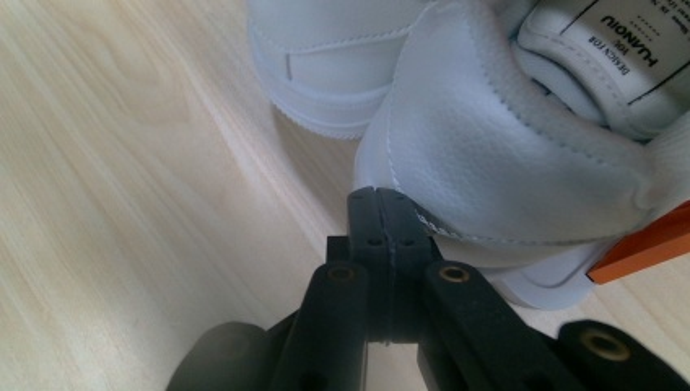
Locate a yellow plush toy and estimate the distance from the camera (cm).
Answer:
Not in view
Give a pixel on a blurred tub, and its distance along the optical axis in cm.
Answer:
Can't see any blurred tub
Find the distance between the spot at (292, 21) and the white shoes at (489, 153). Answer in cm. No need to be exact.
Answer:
8
